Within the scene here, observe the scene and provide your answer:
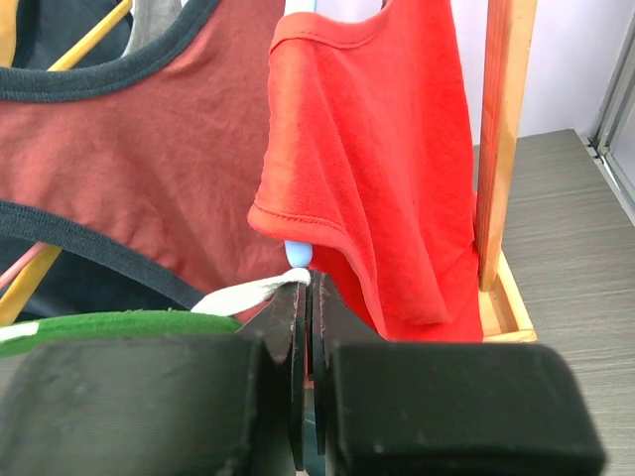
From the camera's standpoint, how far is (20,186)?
7.56 inches

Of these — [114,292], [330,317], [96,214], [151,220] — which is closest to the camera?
[330,317]

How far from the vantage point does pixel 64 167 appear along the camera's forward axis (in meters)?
0.207

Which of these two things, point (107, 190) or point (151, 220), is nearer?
point (107, 190)

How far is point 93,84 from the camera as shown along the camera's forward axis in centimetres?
21.4

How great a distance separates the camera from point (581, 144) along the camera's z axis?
649mm

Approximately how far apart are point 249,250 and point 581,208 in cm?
50.9

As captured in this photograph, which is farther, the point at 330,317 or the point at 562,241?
the point at 562,241

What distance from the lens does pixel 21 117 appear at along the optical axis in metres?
0.190

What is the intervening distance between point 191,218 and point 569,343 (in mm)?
454

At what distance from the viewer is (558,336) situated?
1.541 feet

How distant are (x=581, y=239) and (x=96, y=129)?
1.953 ft

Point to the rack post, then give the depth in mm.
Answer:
(501, 139), 329 mm

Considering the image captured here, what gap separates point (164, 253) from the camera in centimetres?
26.6

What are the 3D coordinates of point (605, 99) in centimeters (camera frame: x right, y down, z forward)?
(46.4, -22.3, 62.1)

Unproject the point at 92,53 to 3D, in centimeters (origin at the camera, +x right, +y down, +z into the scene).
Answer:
(-16.4, -13.4, 27.9)

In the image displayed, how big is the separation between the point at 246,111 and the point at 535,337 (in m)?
0.382

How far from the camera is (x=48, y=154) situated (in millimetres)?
201
